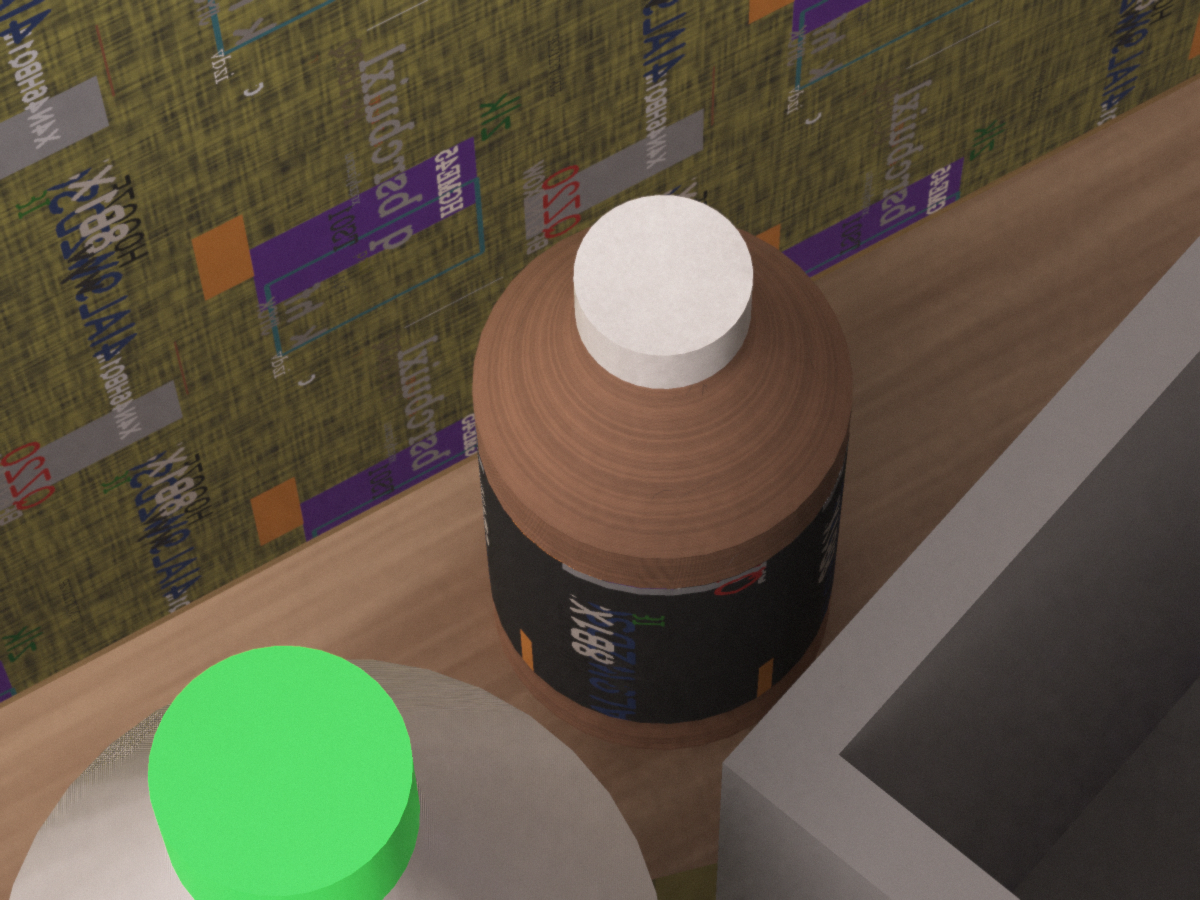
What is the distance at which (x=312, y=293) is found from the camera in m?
1.091

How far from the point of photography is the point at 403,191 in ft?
3.508

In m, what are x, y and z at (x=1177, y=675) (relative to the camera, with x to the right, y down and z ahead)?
(0.109, 0.043, 0.763)

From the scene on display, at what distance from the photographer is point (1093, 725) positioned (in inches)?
28.30

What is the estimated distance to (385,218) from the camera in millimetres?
1077

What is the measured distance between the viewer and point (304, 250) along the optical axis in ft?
3.502

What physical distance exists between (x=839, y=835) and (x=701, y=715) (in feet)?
0.735

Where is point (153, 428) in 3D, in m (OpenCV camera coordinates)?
(-0.123, -0.006, 1.109)

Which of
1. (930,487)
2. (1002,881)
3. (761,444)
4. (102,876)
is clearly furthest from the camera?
(930,487)

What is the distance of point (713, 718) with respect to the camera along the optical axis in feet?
2.542

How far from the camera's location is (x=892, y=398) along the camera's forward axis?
32.17 inches

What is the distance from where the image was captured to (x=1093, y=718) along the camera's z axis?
714 millimetres

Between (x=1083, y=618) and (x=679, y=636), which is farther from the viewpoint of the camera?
(x=679, y=636)

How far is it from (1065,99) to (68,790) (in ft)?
2.505

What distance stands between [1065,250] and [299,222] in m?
0.283

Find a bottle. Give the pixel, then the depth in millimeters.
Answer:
(661, 473), 690 millimeters

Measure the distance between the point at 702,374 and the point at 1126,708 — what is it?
0.116m

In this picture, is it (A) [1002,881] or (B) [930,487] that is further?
(B) [930,487]
